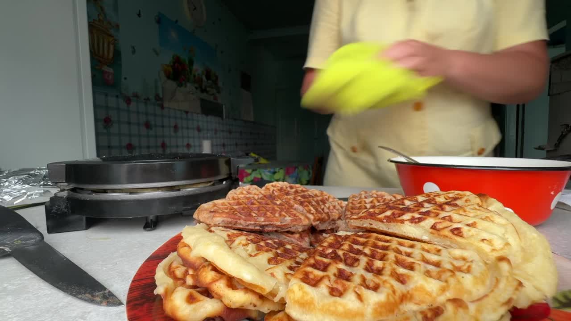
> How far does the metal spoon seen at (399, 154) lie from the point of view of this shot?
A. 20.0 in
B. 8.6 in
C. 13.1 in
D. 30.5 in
A.
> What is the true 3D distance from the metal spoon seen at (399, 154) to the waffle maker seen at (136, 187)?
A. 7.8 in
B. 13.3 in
B.
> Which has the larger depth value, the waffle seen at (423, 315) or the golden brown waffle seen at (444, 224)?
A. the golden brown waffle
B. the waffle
A.
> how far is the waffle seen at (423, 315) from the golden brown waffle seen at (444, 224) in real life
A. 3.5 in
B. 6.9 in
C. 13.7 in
A.
